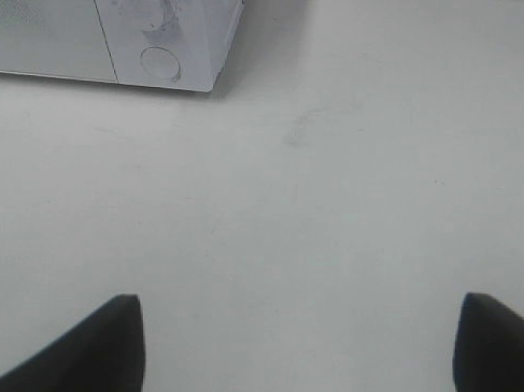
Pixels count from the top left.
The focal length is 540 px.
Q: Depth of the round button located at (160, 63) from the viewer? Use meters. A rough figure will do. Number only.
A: 0.50
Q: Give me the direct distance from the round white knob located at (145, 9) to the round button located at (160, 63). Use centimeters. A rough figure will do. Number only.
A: 7
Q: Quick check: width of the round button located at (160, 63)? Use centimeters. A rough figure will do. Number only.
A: 3
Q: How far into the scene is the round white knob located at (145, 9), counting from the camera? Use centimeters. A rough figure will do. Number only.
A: 44
